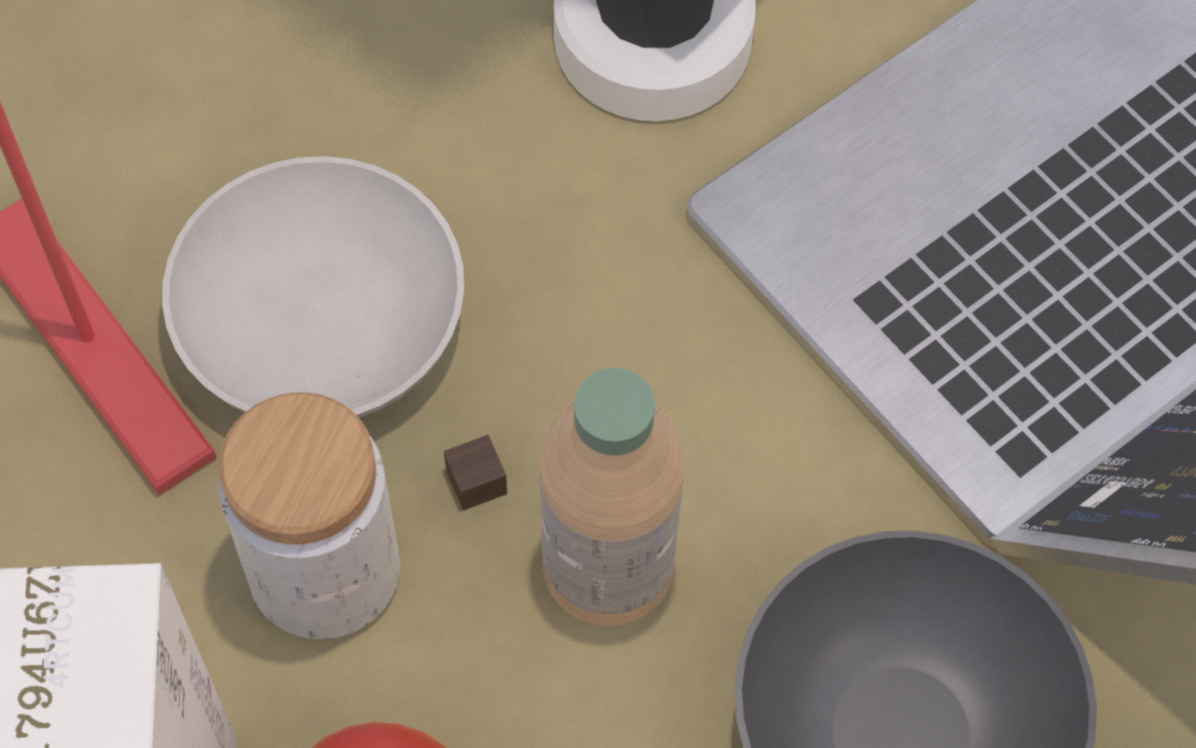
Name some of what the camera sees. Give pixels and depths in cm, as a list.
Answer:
- jar [309,514]: 88.3 cm
- bottle [610,500]: 88.2 cm

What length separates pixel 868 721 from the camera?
96.9cm

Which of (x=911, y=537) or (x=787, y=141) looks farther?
(x=787, y=141)

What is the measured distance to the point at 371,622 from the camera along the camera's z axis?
3.250ft

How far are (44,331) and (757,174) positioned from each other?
332 millimetres

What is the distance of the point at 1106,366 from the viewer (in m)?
1.035

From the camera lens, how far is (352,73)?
1113 mm

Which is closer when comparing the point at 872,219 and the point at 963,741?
the point at 963,741

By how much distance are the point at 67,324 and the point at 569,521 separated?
27.6 cm

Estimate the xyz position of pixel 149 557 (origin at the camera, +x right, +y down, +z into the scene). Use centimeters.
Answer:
(-19.4, 7.9, 100.3)

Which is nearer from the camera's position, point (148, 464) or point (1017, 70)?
point (148, 464)

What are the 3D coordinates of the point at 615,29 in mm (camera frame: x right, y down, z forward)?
(8, -160, 1078)

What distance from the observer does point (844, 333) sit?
104.0 centimetres

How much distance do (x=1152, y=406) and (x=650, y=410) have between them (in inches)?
11.09

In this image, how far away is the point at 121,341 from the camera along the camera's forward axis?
1.035 meters

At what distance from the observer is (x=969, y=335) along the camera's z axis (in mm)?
1039

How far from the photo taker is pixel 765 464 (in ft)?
3.363

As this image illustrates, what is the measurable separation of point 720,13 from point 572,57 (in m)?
0.073
